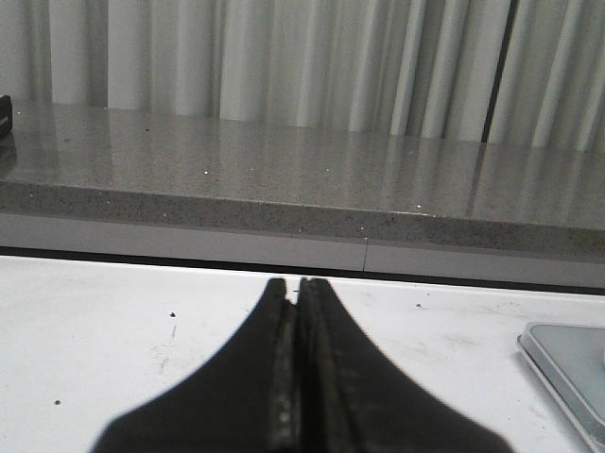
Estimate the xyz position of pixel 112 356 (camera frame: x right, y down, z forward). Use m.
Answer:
(-0.170, 0.135, 0.418)

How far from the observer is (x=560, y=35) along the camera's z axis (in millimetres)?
1126

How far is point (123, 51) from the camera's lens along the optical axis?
3.601 ft

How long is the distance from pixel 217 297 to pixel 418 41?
86.6 centimetres

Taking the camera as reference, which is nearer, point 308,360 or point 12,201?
point 308,360

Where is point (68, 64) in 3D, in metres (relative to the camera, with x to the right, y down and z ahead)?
(-0.553, -0.332, 1.101)

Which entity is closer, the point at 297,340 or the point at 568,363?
the point at 297,340

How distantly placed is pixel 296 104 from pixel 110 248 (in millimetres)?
692

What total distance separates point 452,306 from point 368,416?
0.535 metres

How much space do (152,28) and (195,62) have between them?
0.127m

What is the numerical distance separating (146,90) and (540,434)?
1.083 metres

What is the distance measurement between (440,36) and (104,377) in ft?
3.466

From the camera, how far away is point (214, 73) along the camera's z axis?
1.172 metres

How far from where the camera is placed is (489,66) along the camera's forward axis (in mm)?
1147

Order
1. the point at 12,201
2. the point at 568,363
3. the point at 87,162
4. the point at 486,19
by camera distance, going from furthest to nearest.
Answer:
the point at 486,19 → the point at 87,162 → the point at 12,201 → the point at 568,363

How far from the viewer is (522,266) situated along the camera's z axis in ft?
2.021

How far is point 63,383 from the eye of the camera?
381 millimetres

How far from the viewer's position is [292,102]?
1.175 m

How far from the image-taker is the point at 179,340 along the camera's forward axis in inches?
17.68

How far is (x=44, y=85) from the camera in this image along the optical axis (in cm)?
114.2

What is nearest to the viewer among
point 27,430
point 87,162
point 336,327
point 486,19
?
point 336,327

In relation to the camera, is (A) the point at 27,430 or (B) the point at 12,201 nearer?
(A) the point at 27,430

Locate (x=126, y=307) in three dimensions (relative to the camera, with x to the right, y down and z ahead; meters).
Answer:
(-0.188, 0.108, 0.496)
